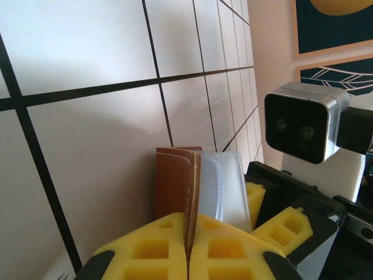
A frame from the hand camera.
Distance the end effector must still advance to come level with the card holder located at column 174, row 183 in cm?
2.7 centimetres.

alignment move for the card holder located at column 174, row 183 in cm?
Left: 0.7 centimetres; up: 0.1 centimetres.

